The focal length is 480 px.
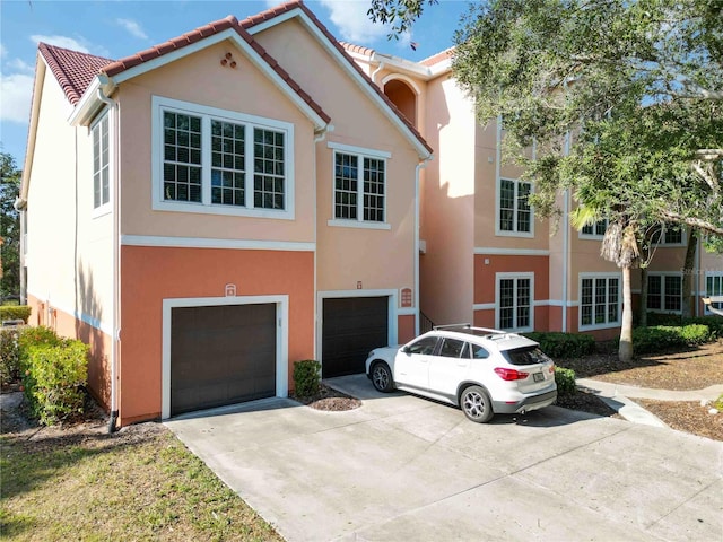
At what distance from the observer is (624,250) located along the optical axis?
14953mm

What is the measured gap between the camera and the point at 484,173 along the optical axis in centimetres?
1652

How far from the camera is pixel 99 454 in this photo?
25.0ft

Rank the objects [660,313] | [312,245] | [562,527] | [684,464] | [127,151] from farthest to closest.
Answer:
[660,313] → [312,245] → [127,151] → [684,464] → [562,527]

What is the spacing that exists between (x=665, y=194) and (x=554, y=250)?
333 inches

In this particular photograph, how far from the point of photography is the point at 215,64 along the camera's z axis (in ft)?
32.7

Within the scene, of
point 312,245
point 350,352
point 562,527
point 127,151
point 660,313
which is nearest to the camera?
point 562,527

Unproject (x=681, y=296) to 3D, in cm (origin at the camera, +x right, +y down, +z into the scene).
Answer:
(1504, 119, 2247)

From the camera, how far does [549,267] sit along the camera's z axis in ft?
61.1

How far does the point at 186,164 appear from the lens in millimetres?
9602

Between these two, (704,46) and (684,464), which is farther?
(704,46)

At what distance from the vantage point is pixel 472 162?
53.3ft

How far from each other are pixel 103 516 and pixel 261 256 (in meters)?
5.83

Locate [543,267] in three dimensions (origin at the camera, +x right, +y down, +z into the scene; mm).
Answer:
(7047, -153, 18484)

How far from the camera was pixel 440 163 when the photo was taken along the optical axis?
17.4 meters

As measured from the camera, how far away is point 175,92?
31.1 feet

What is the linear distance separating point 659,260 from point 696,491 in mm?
20555

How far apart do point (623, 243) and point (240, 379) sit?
1220cm

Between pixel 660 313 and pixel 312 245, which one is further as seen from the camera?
pixel 660 313

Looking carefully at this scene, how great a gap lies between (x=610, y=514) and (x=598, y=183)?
24.1 ft

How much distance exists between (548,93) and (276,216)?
24.5 ft

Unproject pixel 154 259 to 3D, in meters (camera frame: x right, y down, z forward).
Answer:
(-3.99, -0.23, 9.22)

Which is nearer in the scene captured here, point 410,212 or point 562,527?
point 562,527
